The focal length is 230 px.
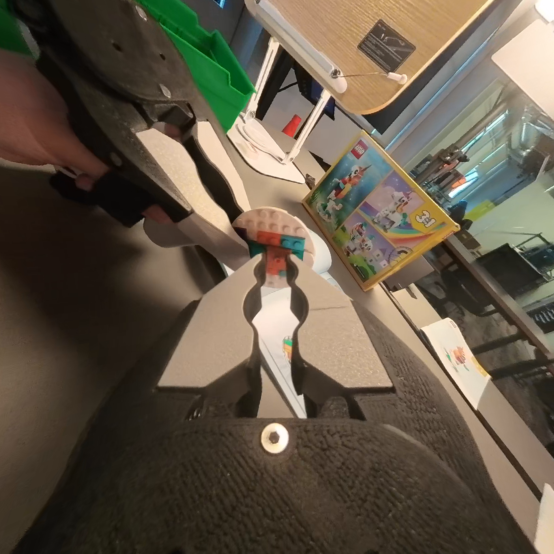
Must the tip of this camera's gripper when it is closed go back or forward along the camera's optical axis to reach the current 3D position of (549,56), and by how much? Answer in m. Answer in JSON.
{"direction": "forward", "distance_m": 0.266}

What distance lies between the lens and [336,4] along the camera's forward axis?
0.337 m

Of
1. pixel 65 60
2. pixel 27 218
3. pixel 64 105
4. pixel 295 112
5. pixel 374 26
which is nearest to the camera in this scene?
pixel 65 60

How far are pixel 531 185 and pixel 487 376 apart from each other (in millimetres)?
6271

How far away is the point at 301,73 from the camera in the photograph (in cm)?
125.6

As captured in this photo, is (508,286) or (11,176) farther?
(508,286)

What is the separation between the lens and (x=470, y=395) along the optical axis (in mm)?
354

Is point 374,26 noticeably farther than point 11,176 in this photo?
Yes

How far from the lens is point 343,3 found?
0.334m

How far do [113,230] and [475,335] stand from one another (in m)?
3.801

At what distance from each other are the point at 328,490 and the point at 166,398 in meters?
0.044

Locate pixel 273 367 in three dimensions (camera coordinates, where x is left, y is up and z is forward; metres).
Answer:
(0.003, -0.071, 0.182)

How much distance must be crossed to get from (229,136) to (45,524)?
463mm

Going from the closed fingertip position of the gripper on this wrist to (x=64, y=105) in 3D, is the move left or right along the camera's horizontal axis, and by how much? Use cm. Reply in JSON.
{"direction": "left", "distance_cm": 9.9}

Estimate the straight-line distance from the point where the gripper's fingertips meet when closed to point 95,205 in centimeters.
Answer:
14.7

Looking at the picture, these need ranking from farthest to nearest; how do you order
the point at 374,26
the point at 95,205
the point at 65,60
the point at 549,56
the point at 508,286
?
the point at 508,286 > the point at 549,56 > the point at 374,26 > the point at 95,205 > the point at 65,60

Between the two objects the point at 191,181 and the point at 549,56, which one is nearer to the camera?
the point at 191,181

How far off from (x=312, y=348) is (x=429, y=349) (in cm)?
38.7

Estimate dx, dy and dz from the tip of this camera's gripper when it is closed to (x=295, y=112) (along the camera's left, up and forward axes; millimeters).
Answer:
(-214, 1912, 2561)

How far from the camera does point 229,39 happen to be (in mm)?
2112

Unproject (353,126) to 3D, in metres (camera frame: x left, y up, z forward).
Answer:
(-1.182, 2.331, 3.600)

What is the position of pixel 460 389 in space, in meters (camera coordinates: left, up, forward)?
(-0.272, -0.168, 0.345)

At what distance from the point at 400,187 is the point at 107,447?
0.365 m

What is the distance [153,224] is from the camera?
0.149 meters

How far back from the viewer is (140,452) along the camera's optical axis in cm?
4.8

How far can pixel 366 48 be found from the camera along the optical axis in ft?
1.071

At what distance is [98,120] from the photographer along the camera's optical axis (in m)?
0.091
